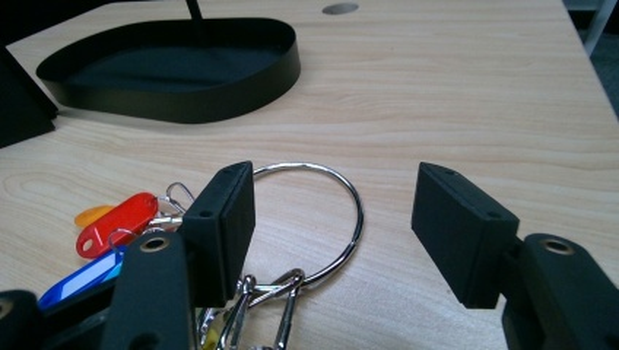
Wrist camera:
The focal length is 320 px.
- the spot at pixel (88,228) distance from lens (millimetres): 173
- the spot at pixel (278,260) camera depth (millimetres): 156
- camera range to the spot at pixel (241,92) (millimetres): 247
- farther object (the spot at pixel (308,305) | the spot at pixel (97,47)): spot at pixel (97,47)
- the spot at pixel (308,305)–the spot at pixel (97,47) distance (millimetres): 432
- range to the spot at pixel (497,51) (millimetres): 280
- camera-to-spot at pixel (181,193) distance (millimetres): 202
